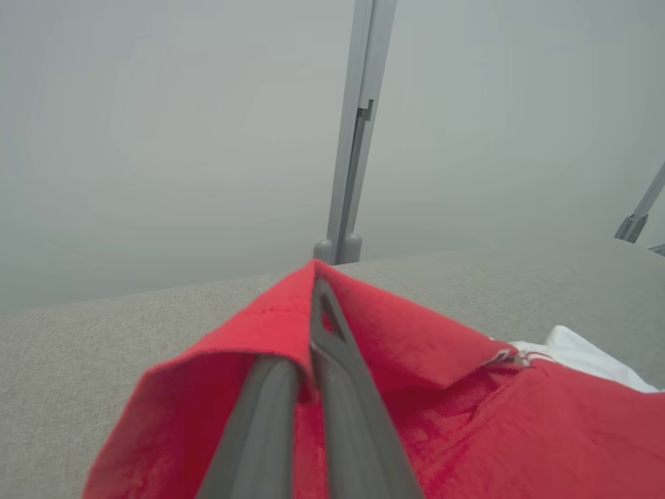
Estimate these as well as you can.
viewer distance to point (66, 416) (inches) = 7.7
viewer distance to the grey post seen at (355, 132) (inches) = 24.4
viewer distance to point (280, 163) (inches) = 22.7
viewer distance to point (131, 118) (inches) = 18.0
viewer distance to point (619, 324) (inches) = 13.6
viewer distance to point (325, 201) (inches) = 25.7
